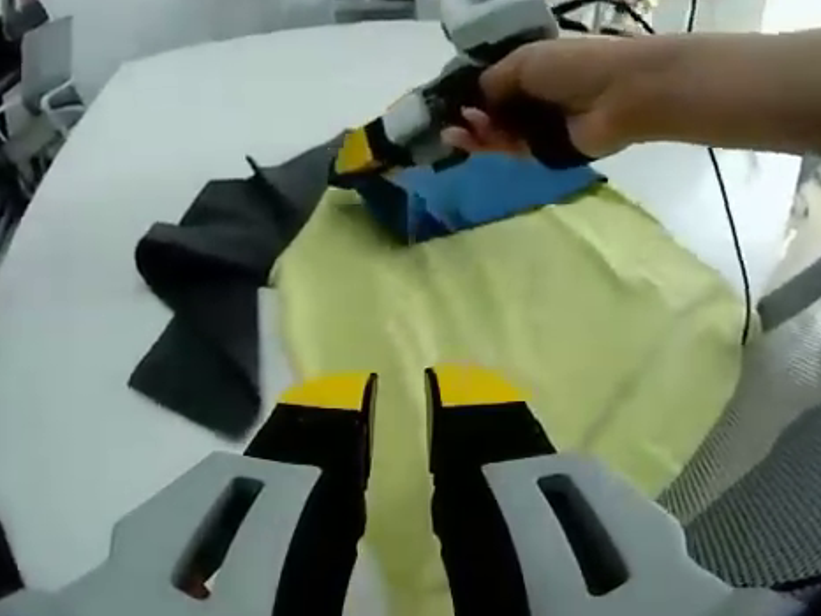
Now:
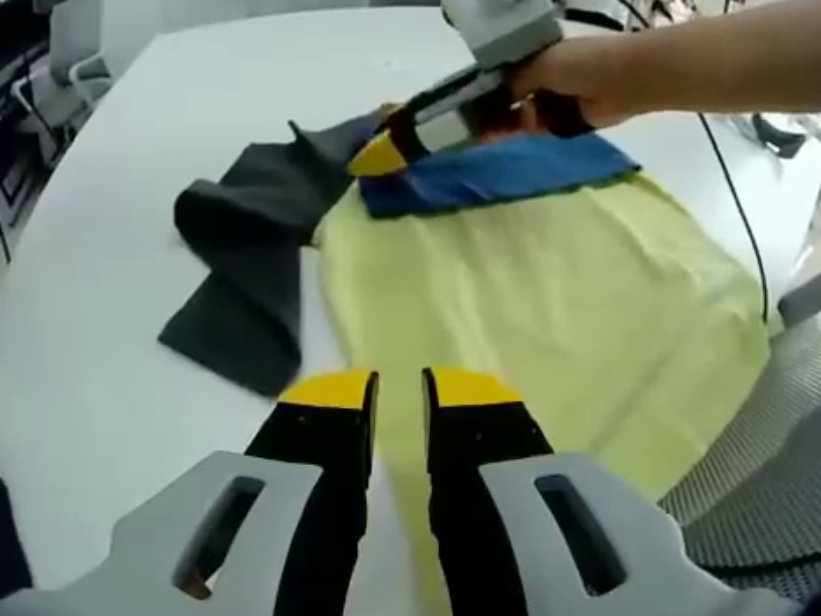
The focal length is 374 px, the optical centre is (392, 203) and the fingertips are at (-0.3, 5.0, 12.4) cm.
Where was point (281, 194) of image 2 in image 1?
[238, 233]
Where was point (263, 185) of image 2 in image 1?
[221, 225]
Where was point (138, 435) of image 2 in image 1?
[115, 476]
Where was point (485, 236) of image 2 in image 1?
[444, 263]
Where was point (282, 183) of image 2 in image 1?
[240, 222]
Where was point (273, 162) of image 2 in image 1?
[232, 200]
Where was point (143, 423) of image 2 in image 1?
[119, 464]
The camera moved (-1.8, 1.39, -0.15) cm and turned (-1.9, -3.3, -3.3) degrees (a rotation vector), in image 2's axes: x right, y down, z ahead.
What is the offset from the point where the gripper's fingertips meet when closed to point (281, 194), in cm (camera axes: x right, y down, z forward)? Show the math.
Match in image 1: (238, 233)
Lens distortion: too large to triangulate
Depth ≈ 27.5 cm
Right of the camera ≈ -8.5 cm
Down from the camera ≈ -0.7 cm
Offset = (right, down, depth) − fingertips = (-8.5, -0.7, 27.5) − (-0.3, 5.0, 12.4) = (-8.2, -5.7, 15.1) cm
Between the fingers? no
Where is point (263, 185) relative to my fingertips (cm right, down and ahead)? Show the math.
Match in image 1: (221, 225)
Lens distortion: too large to triangulate
Depth ≈ 28.4 cm
Right of the camera ≈ -10.3 cm
Down from the camera ≈ -1.4 cm
Offset = (right, down, depth) − fingertips = (-10.3, -1.4, 28.4) − (-0.3, 5.0, 12.4) = (-10.0, -6.4, 16.0) cm
Between the fingers? no
